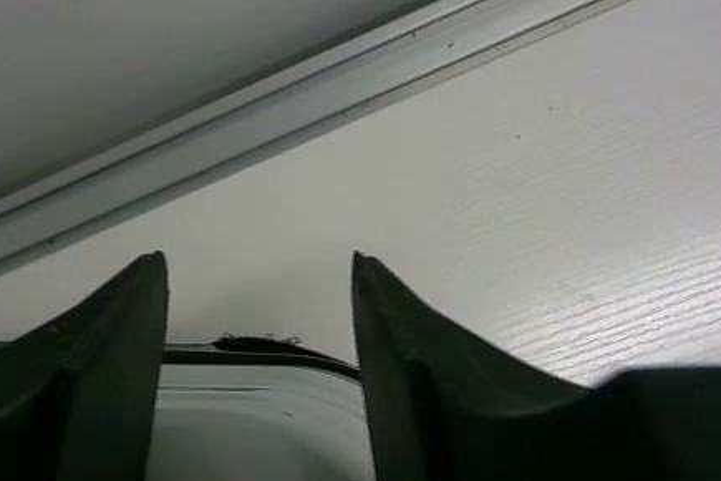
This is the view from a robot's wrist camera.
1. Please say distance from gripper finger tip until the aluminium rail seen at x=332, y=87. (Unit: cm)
25.2 cm
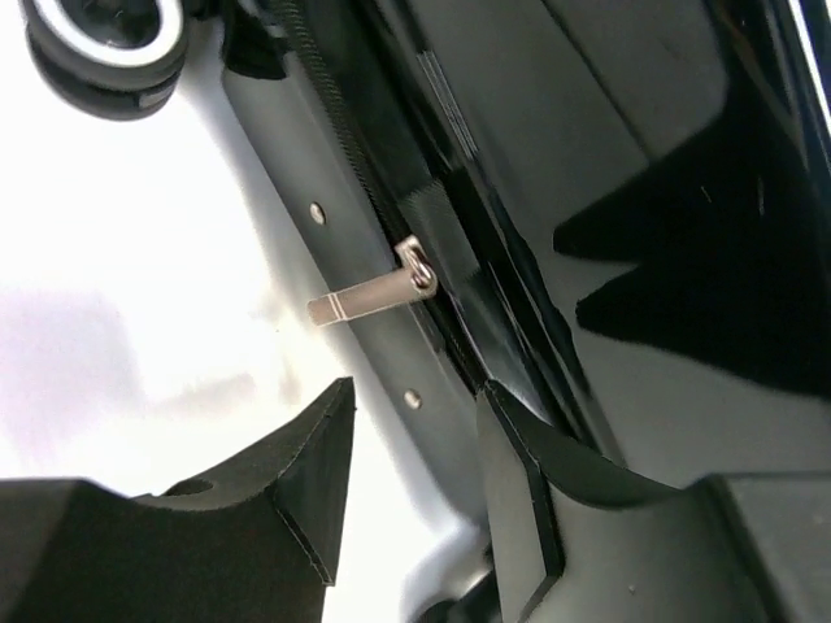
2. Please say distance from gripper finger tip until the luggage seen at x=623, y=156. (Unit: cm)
8.2 cm
